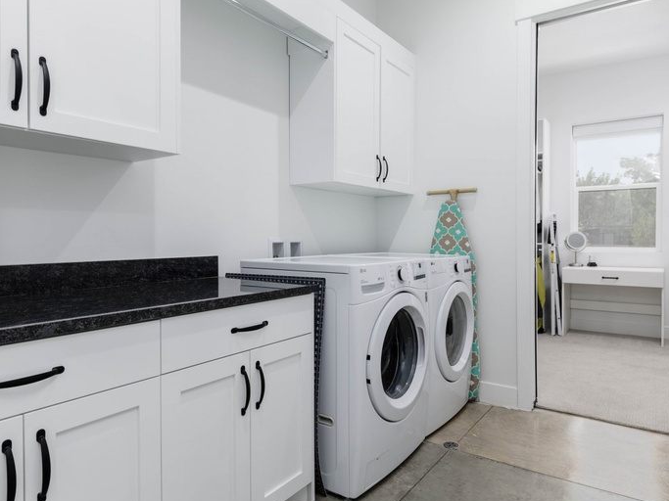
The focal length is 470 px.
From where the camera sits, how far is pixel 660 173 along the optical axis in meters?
4.65

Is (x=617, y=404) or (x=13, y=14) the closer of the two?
(x=13, y=14)

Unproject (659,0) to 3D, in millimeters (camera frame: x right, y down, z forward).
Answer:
(2405, -1851, 3368)

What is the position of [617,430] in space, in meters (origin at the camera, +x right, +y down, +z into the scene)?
(1.52, 0.96, 2.52)

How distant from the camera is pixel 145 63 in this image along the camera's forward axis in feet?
4.93

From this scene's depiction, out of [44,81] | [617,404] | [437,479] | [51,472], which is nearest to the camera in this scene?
[51,472]

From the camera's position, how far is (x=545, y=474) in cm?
208

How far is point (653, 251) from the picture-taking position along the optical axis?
464 cm

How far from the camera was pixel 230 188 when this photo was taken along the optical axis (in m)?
2.26

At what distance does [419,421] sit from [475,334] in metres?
0.87

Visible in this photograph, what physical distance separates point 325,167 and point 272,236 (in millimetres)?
460

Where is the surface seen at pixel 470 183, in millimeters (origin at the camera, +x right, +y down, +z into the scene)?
(867, -429, 2954)

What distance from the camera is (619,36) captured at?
399 centimetres

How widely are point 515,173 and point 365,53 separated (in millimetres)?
1132

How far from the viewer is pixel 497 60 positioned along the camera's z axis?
2.83 m

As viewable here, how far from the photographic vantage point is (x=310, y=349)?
1.78m

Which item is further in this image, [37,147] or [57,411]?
[37,147]

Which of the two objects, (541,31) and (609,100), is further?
(609,100)

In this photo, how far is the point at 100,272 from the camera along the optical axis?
1.73m

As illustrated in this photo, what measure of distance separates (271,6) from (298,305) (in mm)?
1290

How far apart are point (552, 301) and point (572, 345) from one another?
0.55m

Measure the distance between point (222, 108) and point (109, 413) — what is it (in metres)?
1.50

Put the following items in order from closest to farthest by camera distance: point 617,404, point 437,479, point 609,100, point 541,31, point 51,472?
1. point 51,472
2. point 437,479
3. point 617,404
4. point 541,31
5. point 609,100
